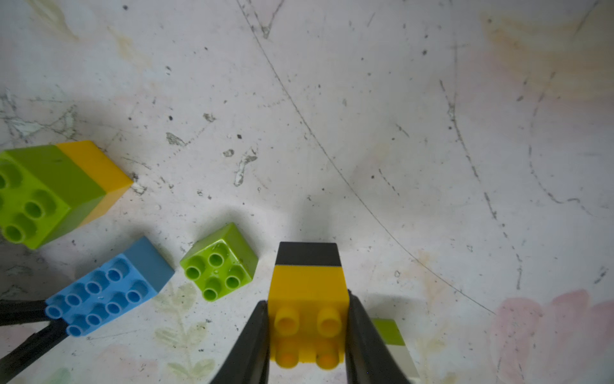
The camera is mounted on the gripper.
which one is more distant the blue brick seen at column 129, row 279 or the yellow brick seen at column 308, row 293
blue brick
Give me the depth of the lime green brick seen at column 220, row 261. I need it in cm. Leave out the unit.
12.4
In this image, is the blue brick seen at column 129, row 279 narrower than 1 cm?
no
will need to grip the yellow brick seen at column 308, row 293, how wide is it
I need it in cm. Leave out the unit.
3.0
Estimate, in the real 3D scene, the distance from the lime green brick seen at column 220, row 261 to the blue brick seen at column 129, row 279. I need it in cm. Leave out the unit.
5.7
